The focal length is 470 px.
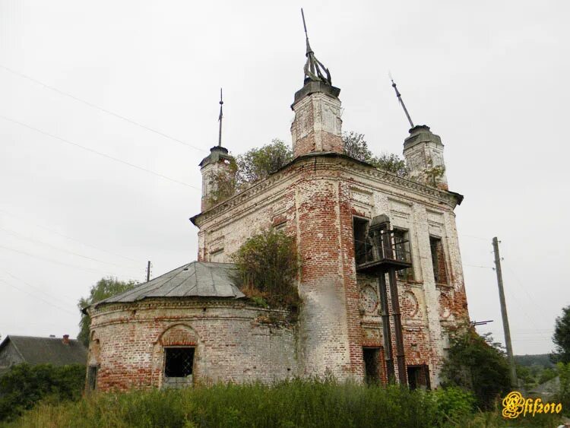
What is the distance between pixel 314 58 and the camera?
16734 millimetres

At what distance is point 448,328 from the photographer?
1572 centimetres

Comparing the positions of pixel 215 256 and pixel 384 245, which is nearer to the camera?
pixel 384 245

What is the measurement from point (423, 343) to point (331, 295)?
4049 mm

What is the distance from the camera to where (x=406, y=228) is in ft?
52.5

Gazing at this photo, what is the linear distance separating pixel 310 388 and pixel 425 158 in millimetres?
11808

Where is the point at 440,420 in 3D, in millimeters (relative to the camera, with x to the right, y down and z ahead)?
(3225, 4289, 9648)

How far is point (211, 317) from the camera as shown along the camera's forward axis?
12070 millimetres

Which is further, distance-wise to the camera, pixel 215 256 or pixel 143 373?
pixel 215 256

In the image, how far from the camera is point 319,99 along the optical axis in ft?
49.5

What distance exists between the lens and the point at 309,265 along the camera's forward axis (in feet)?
43.8

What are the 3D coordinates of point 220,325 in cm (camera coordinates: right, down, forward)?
(-166, 289, 1202)

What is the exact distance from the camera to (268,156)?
19.7 m

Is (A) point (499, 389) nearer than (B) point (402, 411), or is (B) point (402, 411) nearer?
(B) point (402, 411)

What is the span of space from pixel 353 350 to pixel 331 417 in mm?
4619

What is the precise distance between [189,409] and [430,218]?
1217 centimetres

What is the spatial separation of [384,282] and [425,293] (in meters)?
2.46

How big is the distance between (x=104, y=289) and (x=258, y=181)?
22.5 m

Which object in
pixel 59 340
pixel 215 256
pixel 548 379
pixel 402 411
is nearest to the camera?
pixel 402 411

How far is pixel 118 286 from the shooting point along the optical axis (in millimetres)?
33781

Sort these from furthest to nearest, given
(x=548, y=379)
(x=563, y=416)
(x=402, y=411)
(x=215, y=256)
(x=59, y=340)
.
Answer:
(x=59, y=340), (x=215, y=256), (x=548, y=379), (x=563, y=416), (x=402, y=411)

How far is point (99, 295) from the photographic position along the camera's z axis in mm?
33375

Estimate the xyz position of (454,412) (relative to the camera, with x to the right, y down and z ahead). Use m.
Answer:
(3.74, 4.37, 10.24)
